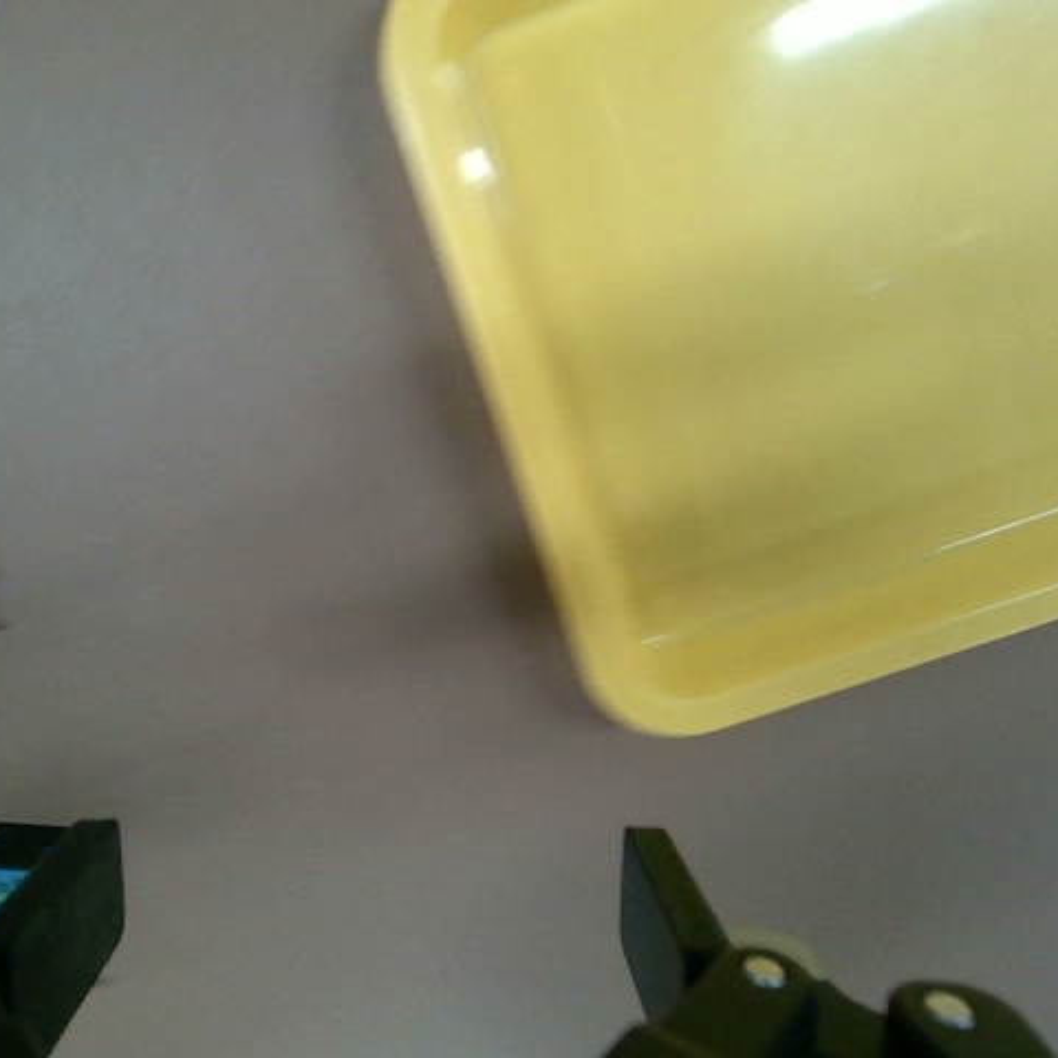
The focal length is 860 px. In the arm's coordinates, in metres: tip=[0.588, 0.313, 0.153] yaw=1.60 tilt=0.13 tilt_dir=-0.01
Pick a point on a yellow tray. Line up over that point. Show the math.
Yellow tray: at (790, 263)
Going straight down, the gripper lands at: (403, 590)
Error right in the picture ≈ 0.132 m
Error up in the picture ≈ 0.114 m
Picture right, in the arm's axes = (cos(yaw), sin(yaw)) = (cos(1.60), sin(1.60)) = (-0.029, 1.000)
Picture up, in the arm's axes = (-sin(yaw), cos(yaw)) = (-1.000, -0.029)
Move = error right × picture right + error up × picture up = 0.132 × (-0.029, 1.000) + 0.114 × (-1.000, -0.029) = (-0.118, 0.129) m
Target = tip + move = (0.588, 0.313) + (-0.118, 0.129) = (0.470, 0.442) m
Distance to move = √((-0.118)² + 0.129²) = 0.175 m
Lined up to begin with (within 0.02 m)? 0.175 ≥ 0.02, so no
